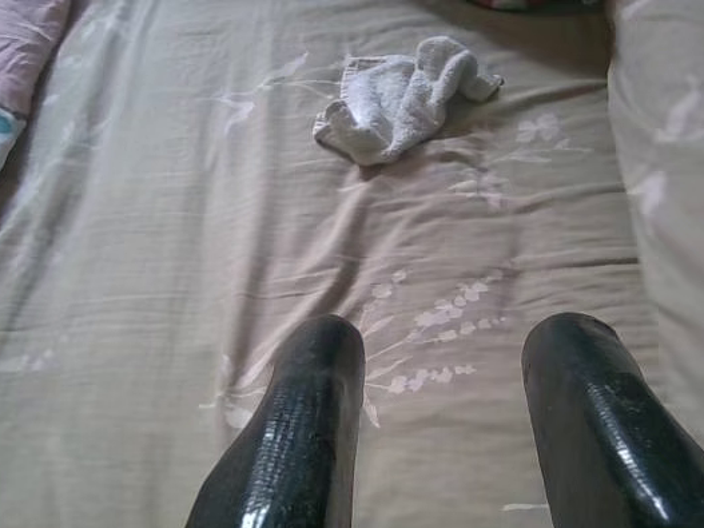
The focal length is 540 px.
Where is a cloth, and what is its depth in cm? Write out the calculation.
Location: (404, 95)
Endpoints: (320, 144), (465, 47)
Size in the image = √((465 − 320)² + (144 − 47)²) = 174 px
Actual size ≈ 18.3 cm
Depth = focal length × actual size / size in the image = 540 × 18.3 / 174 = 56.8 cm
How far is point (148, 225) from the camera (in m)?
0.54
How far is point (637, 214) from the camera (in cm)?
42.5
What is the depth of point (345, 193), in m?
0.53
